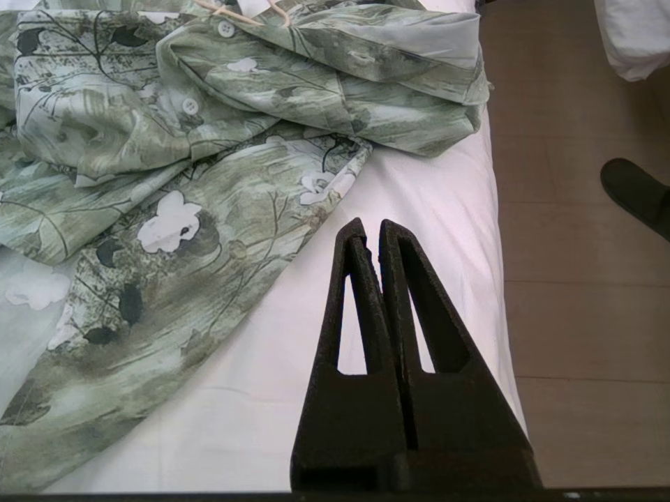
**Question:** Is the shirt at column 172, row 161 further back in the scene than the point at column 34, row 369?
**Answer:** yep

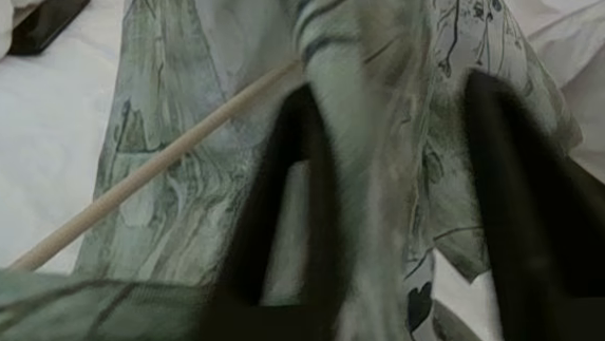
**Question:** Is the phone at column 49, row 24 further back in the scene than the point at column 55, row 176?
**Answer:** yep

